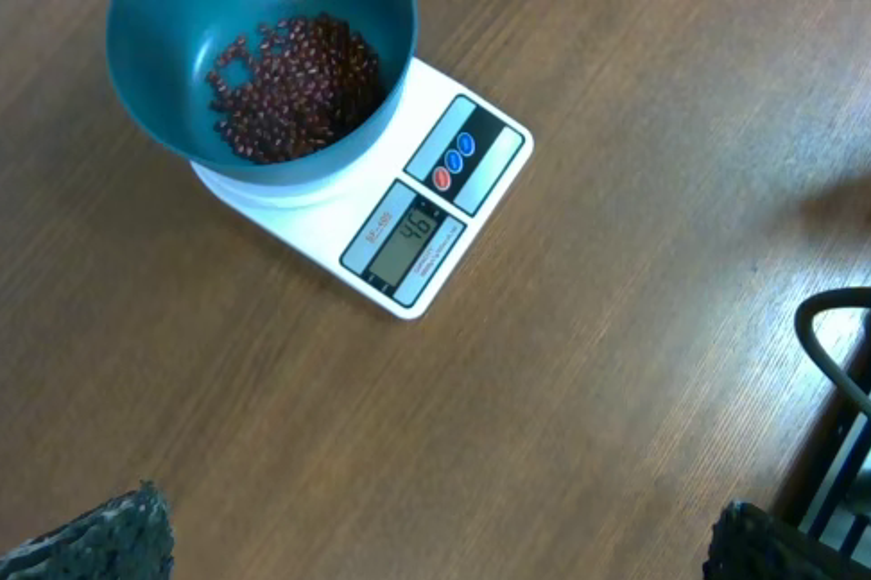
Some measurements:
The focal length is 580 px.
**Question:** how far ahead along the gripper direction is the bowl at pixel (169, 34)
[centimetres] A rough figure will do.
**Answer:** 32

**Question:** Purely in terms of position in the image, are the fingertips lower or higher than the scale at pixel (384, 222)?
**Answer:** lower

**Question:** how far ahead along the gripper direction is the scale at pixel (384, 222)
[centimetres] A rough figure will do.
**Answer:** 30

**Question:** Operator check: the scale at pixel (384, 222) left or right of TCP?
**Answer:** left

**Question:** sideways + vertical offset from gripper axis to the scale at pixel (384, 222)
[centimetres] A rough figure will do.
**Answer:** left 4, down 4

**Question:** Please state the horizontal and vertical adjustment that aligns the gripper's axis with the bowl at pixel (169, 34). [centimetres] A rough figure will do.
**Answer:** left 17, up 8

